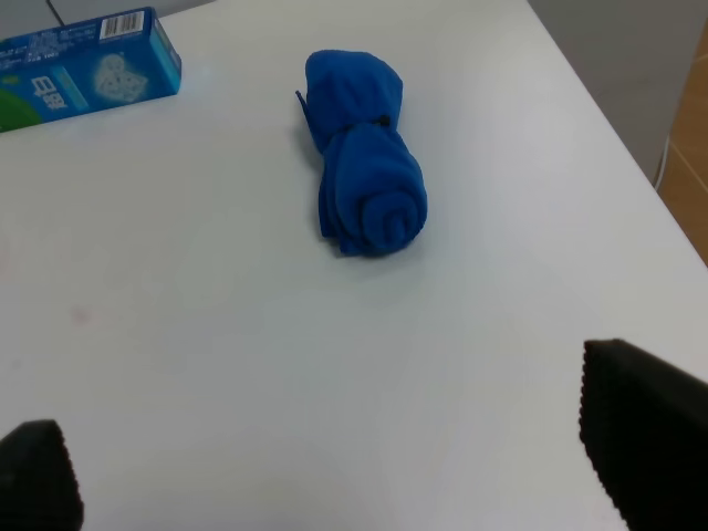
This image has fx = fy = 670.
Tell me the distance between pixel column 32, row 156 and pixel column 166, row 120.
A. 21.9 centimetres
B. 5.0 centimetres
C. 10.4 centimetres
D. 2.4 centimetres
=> C. 10.4 centimetres
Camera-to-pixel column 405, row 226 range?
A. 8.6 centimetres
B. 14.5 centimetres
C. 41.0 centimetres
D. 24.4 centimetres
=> C. 41.0 centimetres
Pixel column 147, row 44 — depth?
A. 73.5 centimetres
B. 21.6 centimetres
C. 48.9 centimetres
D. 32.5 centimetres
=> C. 48.9 centimetres
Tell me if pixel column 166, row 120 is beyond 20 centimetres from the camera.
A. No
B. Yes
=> B. Yes
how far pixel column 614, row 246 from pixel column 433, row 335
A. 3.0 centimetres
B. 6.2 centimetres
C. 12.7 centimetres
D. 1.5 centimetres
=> C. 12.7 centimetres
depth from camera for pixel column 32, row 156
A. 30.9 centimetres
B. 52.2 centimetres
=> B. 52.2 centimetres
